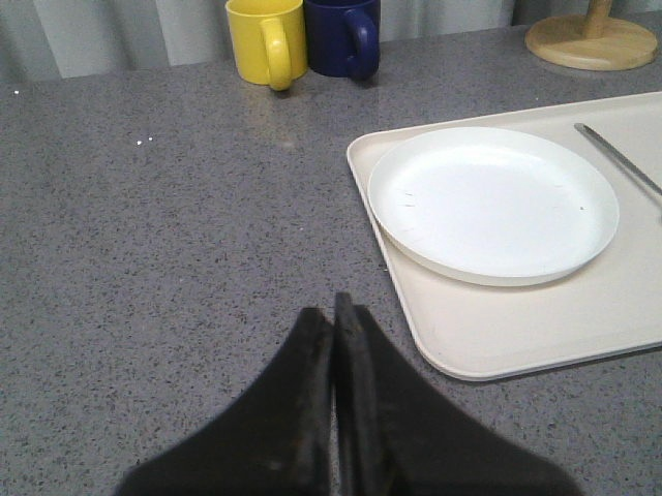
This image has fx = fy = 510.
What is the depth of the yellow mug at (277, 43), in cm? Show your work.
True span ≈ 8.3 cm
Edges: (232, 47), (305, 41)
Span in the image = √((305 − 232)² + (47 − 41)²) = 73 px
Depth = focal length × true span / span in the image = 510 × 8.3 / 73 = 58.0 cm
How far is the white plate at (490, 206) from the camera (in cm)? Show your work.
True span ≈ 18.3 cm
Edges: (368, 183), (615, 229)
Span in the image = √((615 − 368)² + (229 − 183)²) = 251 px
Depth = focal length × true span / span in the image = 510 × 18.3 / 251 = 37.2 cm
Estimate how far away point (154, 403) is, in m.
0.293
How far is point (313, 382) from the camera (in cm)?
8.6
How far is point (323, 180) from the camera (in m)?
0.448
